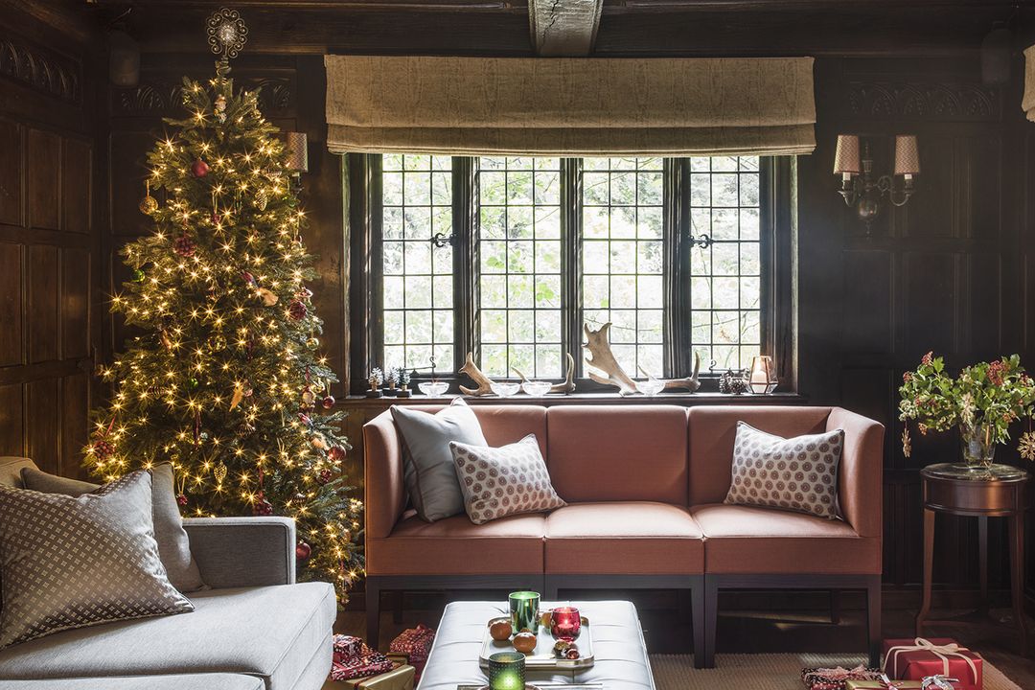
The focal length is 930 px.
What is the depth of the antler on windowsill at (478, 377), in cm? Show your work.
Edge pixels: (466, 356), (494, 394)
True span ~ 23.8 cm
Apparent span = sqrt((494 - 466)**2 + (394 - 356)**2) = 47 px
Distance from the camera = focal length * true span / apparent span = 930 * 23.8 / 47 = 470.9 cm
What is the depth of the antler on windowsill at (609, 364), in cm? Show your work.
Edge pixels: (602, 324), (630, 393)
True span ~ 36.9 cm
Apparent span = sqrt((630 - 602)**2 + (393 - 324)**2) = 74 px
Distance from the camera = focal length * true span / apparent span = 930 * 36.9 / 74 = 463.7 cm
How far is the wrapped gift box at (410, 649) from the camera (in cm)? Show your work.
Edge pixels: (434, 629), (405, 659)
True span ~ 16.2 cm
Apparent span = sqrt((434 - 405)**2 + (659 - 629)**2) = 42 px
Distance from the camera = focal length * true span / apparent span = 930 * 16.2 / 42 = 358.7 cm
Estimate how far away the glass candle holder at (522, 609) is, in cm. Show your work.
Edge pixels: (524, 590), (524, 631)
True span ~ 11.7 cm
Apparent span = 631 - 590 = 41 px
Distance from the camera = focal length * true span / apparent span = 930 * 11.7 / 41 = 265.4 cm
